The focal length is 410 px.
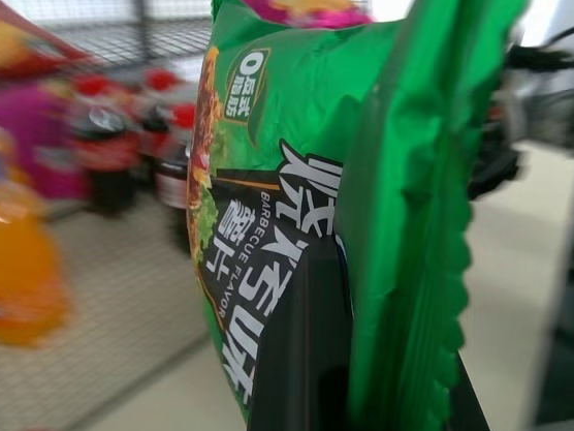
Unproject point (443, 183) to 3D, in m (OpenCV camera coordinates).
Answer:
(0.023, -0.005, 0.058)

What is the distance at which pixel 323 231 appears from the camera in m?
0.102

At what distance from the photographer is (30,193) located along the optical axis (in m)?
0.293

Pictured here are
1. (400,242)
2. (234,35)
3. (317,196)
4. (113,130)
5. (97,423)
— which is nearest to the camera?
(400,242)

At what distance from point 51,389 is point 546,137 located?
449 millimetres

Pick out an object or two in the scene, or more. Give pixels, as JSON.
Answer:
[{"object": "shiny green crisp bag", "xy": [384, 164]}]

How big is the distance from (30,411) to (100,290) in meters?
0.118

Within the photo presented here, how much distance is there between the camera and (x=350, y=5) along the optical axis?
0.441 m

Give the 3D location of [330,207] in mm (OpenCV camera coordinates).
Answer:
(11, -2, 100)

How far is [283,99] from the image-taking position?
11.3 centimetres

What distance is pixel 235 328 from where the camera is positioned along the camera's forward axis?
126 millimetres

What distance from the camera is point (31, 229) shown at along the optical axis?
0.291 metres

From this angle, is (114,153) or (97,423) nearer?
(97,423)

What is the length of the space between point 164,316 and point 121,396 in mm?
78

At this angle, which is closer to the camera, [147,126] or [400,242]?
[400,242]

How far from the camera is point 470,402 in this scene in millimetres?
63

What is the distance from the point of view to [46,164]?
489mm

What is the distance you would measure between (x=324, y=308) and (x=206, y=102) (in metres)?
0.119
